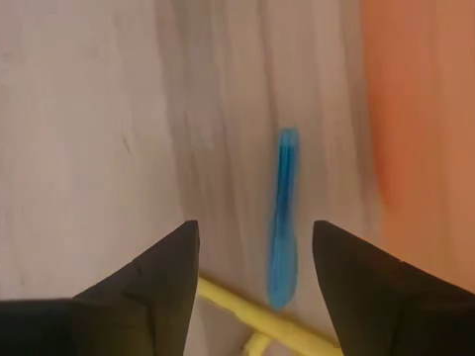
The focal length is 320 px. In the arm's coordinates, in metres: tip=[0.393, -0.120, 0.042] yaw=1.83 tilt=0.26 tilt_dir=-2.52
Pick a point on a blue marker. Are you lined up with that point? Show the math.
Blue marker: at (282, 217)
Where the gripper would land: (257, 203)
Gap right in the picture ≈ 0.013 m
Gap up in the picture ≈ -0.007 m
Picture right, in the arm's axes = (cos(yaw), sin(yaw)) = (cos(1.83), sin(1.83)) = (-0.256, 0.967)
Picture up, in the arm's axes = (-sin(yaw), cos(yaw)) = (-0.967, -0.256)
Move = gap right * picture right + gap up * picture up = 0.013 * (-0.256, 0.967) + (-0.007) * (-0.967, -0.256) = (0.003, 0.014) m
Target = tip + move = (0.393, -0.120) + (0.003, 0.014) = (0.396, -0.106) m
Distance to move = sqrt(0.003^2 + 0.014^2) = 0.014 m
Lined up (within 0.02 m)? 0.014 < 0.02, so yes
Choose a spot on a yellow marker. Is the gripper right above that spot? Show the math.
Yellow marker: at (260, 318)
Where the gripper would land: (257, 203)
Gap right in the picture ≈ 0.002 m
Gap up in the picture ≈ -0.062 m
Picture right, in the arm's axes = (cos(yaw), sin(yaw)) = (cos(1.83), sin(1.83)) = (-0.256, 0.967)
Picture up, in the arm's axes = (-sin(yaw), cos(yaw)) = (-0.967, -0.256)
Move = gap right * picture right + gap up * picture up = 0.002 * (-0.256, 0.967) + (-0.062) * (-0.967, -0.256) = (0.059, 0.018) m
Target = tip + move = (0.393, -0.120) + (0.059, 0.018) = (0.452, -0.102) m
Distance to move = sqrt(0.059^2 + 0.018^2) = 0.062 m
Lined up (within 0.02 m)? 0.062 >= 0.02, so no
